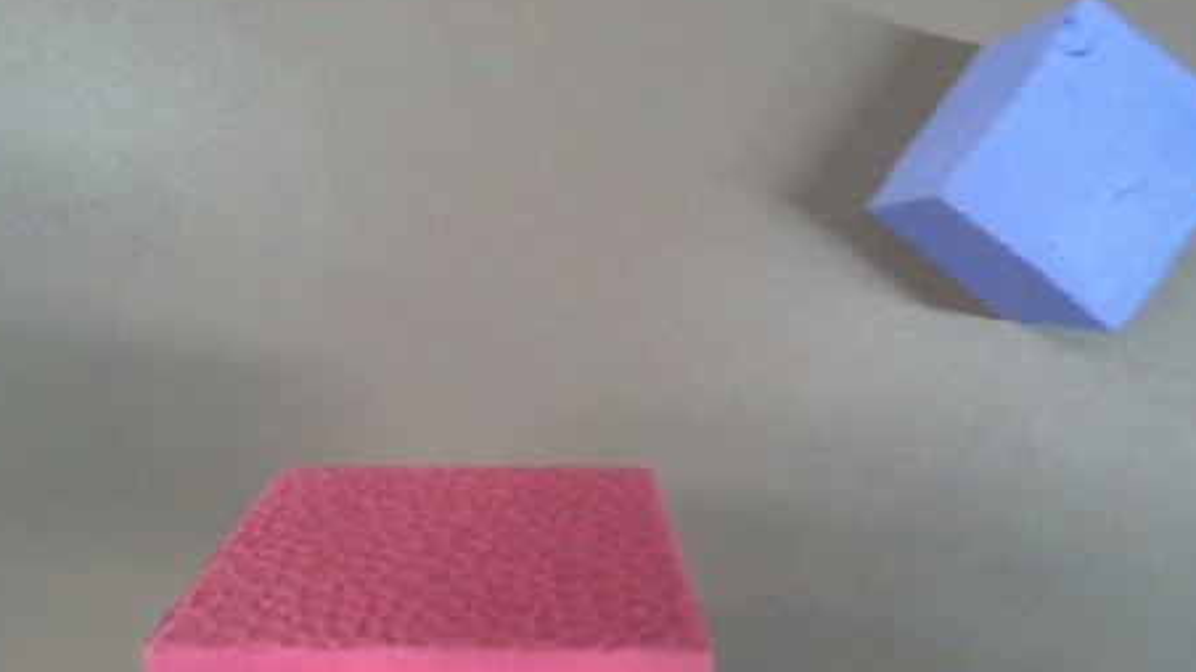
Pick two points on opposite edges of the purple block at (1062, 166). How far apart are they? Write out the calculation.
Real span ≈ 7.9 cm
Edges: (955, 83), (1176, 255)
Apparent span = sqrt((1176 - 955)^2 + (255 - 83)^2) = 280 px
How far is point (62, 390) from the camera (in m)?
0.318
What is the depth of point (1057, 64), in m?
0.253
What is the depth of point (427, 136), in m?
0.312
